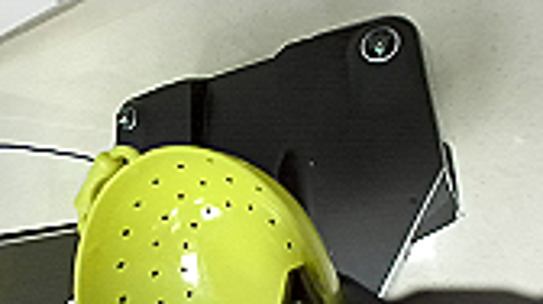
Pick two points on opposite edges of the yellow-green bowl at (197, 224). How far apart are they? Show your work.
True size ≈ 11.6 cm
Edge pixels: (79, 224), (311, 224)
Size in pixels = 311 − 79 = 232 px
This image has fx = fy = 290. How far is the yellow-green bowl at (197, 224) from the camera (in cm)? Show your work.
Distance from the camera = focal length × true size ÷ size in pixels = 290 × 11.6 ÷ 232 = 14.5 cm
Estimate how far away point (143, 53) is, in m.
0.973
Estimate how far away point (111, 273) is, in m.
0.150
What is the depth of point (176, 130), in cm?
59.9
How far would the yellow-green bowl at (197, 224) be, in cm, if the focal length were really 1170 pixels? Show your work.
Distance from the camera = focal length × true size ÷ size in pixels = 1170 × 11.6 ÷ 232 = 58.5 cm
